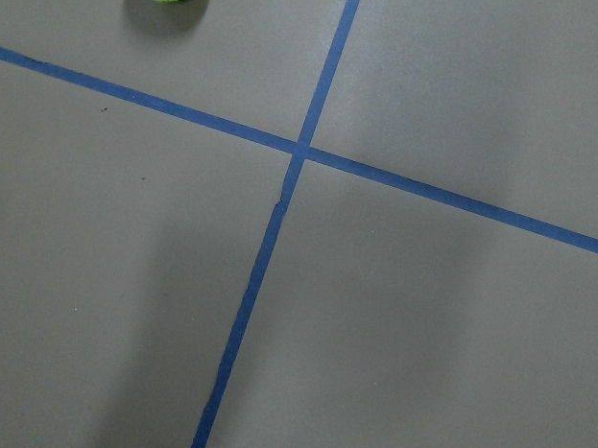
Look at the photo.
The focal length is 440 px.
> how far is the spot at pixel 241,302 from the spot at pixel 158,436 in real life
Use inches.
4.5
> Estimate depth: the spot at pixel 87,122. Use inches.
13.9
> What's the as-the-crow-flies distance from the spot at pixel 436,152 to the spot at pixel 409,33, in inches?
3.9
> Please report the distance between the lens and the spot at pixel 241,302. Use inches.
13.2
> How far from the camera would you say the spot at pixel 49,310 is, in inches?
13.4
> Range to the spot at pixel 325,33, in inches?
13.9
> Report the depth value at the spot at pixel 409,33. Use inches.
13.8
